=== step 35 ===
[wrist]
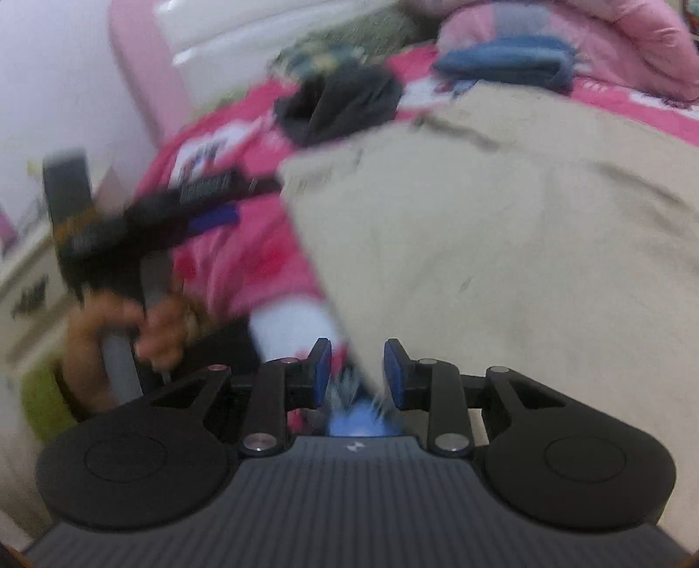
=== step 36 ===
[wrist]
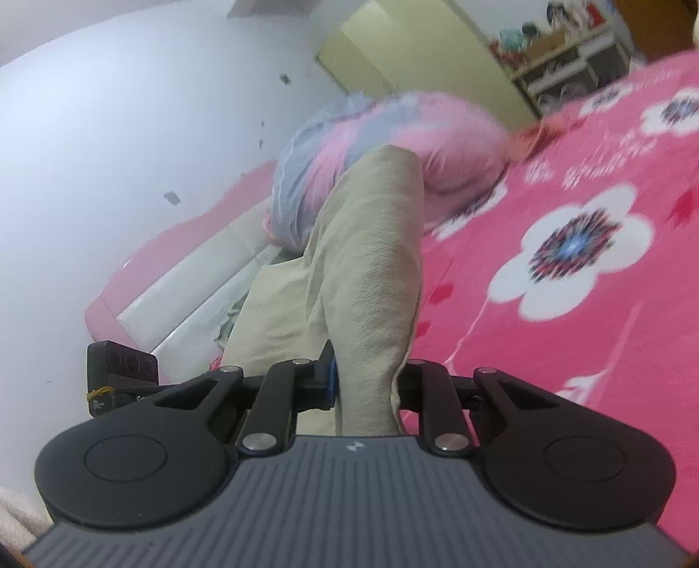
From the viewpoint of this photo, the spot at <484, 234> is 605 millimetres away.
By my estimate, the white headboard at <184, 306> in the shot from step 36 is 1191 millimetres from the camera.
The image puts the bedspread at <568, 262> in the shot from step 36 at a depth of 355 millimetres.
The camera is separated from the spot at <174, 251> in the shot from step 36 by 1262 millimetres.
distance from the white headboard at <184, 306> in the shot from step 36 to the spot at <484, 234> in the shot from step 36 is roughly 1135 millimetres
